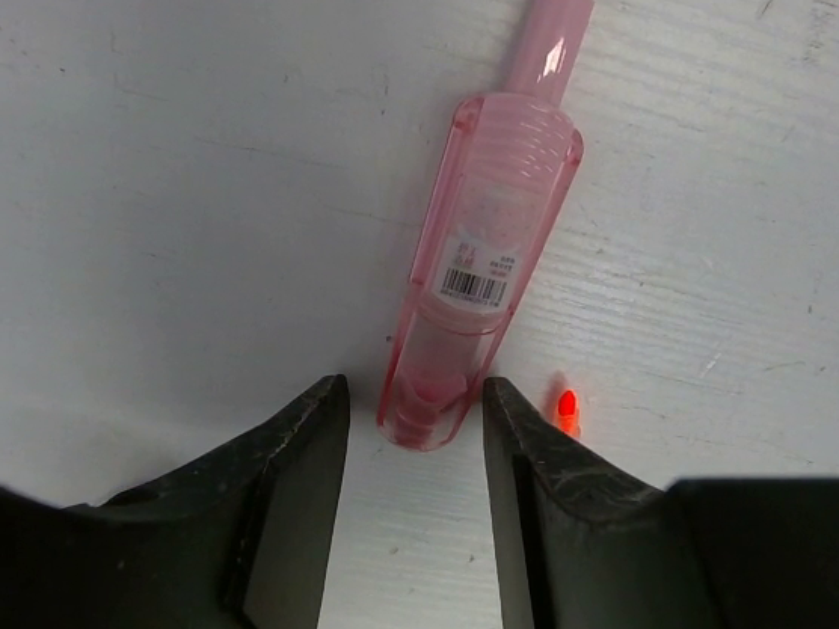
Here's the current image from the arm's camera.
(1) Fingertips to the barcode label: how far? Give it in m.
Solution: 0.036
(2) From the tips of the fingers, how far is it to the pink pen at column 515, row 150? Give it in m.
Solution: 0.064
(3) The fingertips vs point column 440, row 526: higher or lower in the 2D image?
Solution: higher
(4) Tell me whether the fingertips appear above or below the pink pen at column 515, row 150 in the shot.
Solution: below
